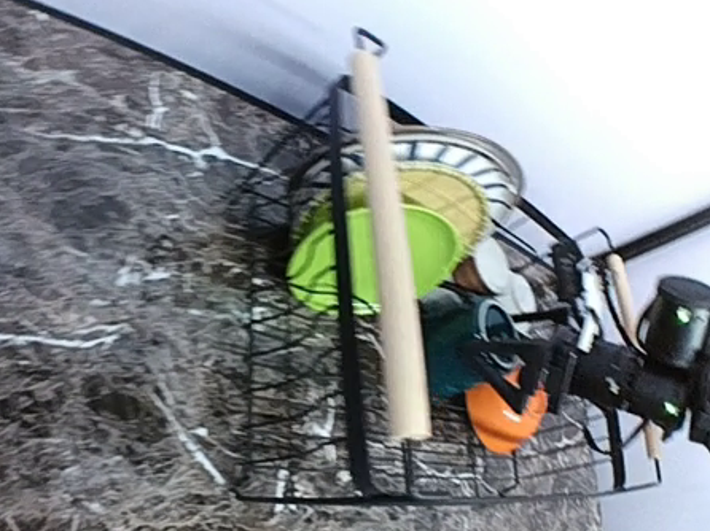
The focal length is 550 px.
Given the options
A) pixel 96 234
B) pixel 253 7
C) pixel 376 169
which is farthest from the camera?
pixel 253 7

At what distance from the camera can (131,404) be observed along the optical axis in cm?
34.3

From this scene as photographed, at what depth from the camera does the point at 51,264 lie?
33.8 cm

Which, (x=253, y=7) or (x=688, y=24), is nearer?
(x=253, y=7)

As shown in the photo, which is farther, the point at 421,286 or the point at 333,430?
the point at 421,286

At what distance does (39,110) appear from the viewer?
371 millimetres

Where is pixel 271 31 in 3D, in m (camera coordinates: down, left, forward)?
(-0.236, 0.079, 0.511)

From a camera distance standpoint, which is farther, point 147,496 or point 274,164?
point 274,164

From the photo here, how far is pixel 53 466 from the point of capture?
286 millimetres

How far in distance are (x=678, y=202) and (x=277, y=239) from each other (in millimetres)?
746

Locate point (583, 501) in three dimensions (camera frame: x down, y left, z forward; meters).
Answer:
(0.371, -0.377, 0.774)

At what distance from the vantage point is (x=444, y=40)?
544mm

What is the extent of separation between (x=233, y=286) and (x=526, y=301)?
1.178 ft

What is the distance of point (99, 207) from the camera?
1.256ft

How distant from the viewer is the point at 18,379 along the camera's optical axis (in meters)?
0.292

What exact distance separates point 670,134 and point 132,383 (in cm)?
75.7

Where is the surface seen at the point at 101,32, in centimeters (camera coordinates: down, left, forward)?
(-22.5, 23.3, 44.5)

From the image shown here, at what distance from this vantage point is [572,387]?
0.454m

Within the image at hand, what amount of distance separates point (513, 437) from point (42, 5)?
0.653 metres

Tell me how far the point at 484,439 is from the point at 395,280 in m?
0.379

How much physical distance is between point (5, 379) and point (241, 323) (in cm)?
19.8

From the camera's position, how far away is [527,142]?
2.313ft

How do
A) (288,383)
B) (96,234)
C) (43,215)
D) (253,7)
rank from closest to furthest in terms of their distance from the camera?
(43,215), (96,234), (288,383), (253,7)
